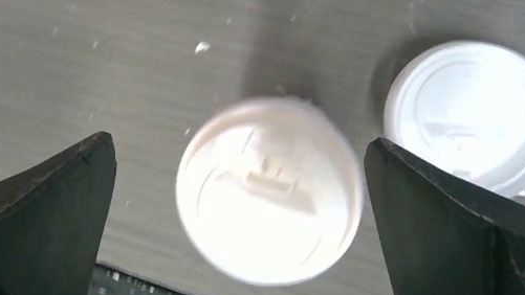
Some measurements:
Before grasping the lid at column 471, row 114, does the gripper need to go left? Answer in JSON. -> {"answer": false}
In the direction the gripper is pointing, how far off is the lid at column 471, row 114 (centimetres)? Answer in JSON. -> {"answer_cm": 7.1}
